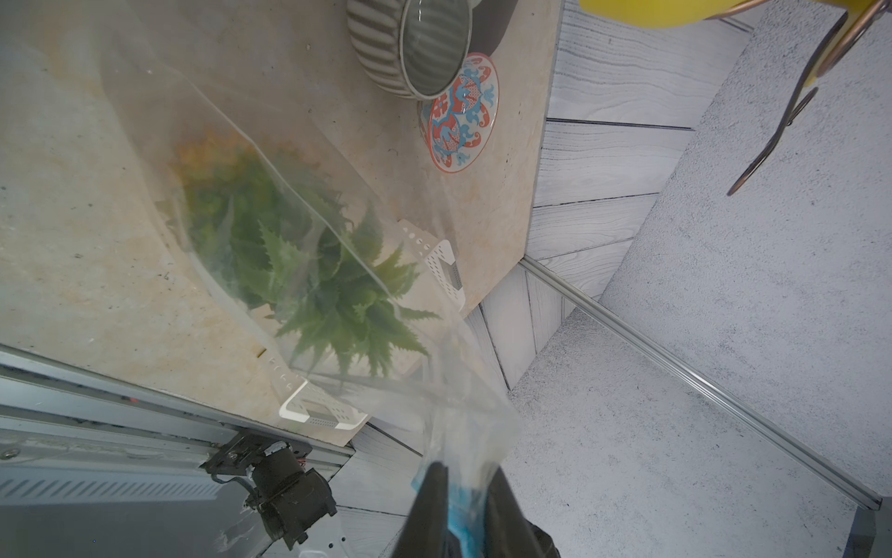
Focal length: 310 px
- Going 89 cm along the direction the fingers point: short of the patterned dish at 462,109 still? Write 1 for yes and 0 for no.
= 0
